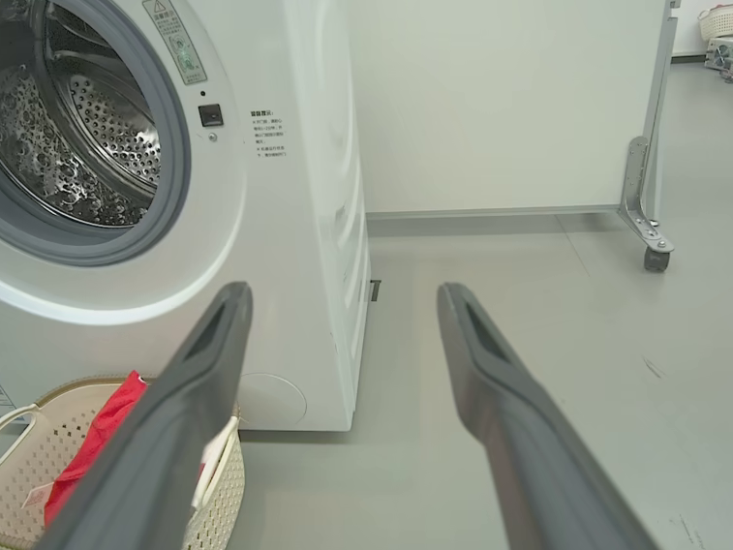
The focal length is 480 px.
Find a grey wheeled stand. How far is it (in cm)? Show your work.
Position in the image: (659, 247)
Endpoints: (628, 152), (655, 271)
Span in the image = sqrt((655 - 628)^2 + (271 - 152)^2) = 122 px
Actual span: about 25.1 cm
Distance = focal length * actual span / span in the image = 480 * 25.1 / 122 = 98.8 cm
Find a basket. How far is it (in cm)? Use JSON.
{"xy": [724, 19], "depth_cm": 232.8}
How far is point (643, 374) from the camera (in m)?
0.708
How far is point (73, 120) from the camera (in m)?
0.774
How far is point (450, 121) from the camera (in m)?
1.003
